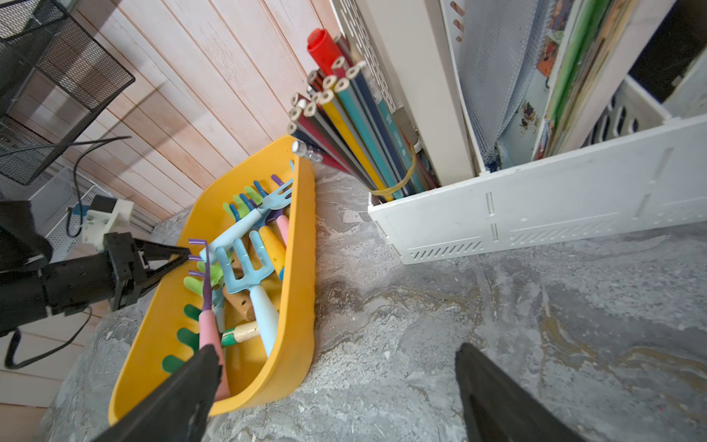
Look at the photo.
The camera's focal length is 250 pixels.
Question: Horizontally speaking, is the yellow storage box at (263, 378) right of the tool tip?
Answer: no

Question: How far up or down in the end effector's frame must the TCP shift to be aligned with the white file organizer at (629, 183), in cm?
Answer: Move the gripper 4.0 centimetres up.

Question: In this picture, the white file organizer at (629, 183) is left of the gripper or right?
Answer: I'm going with right.

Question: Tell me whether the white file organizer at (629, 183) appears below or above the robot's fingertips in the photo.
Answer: The white file organizer at (629, 183) appears above the robot's fingertips in the photo.

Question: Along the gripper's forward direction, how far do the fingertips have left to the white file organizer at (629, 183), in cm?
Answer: Roughly 7.8 centimetres.

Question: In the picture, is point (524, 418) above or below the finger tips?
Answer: Point (524, 418) appears below the finger tips in the picture.

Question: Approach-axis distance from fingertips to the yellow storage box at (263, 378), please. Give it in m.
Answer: 0.053 metres.

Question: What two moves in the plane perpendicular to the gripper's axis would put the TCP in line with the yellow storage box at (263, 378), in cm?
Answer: It's 5.8 centimetres left and 9.6 centimetres down in the gripper's frame.

